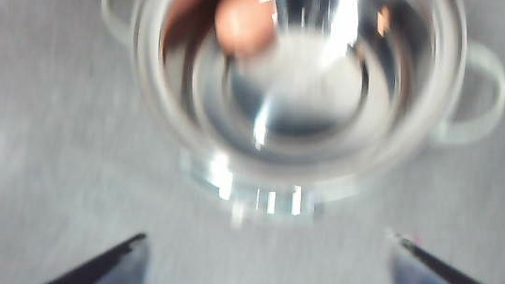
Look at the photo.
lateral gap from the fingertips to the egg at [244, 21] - Left by 2.6 cm
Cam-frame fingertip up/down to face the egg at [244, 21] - Up
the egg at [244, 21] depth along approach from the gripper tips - 26.9 cm
